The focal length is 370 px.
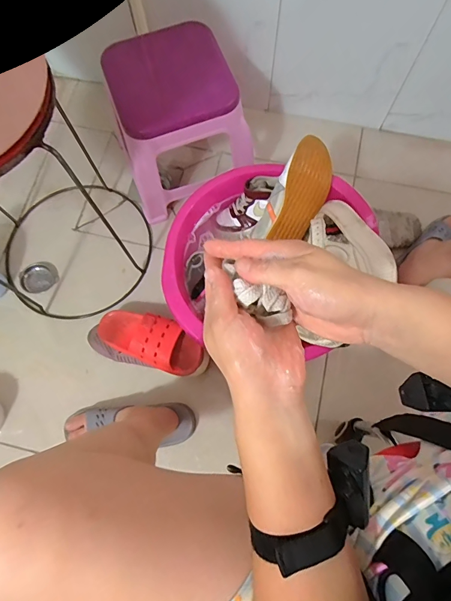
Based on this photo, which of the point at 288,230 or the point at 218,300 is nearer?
the point at 218,300

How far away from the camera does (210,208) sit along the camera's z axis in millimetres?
763

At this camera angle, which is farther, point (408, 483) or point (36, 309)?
point (36, 309)

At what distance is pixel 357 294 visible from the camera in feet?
0.830

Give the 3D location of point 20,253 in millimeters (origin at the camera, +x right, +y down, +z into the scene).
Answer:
(-502, -115, 902)

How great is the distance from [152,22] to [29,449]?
971 millimetres

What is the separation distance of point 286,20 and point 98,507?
0.895m

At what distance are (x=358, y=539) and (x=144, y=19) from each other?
102.8 cm

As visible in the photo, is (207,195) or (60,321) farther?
(60,321)

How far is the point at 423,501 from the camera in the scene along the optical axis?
32.8 centimetres

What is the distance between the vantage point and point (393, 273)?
0.553 metres

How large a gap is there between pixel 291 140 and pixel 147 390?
703 mm

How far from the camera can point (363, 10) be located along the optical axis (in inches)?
26.52

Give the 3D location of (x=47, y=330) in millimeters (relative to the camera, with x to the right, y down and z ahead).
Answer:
(-407, 68, 838)

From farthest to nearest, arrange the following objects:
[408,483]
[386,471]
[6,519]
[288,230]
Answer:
[288,230] > [386,471] > [408,483] > [6,519]

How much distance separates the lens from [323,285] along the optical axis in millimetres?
256

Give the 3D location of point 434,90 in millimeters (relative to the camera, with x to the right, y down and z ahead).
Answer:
(501, -504, 882)

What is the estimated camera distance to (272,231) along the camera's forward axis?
27.85 inches

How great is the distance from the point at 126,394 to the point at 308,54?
830mm

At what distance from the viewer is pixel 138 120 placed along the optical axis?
693 mm

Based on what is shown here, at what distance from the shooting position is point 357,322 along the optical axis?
0.884 ft

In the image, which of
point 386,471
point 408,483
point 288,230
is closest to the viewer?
point 408,483

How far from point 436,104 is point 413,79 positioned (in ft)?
0.282
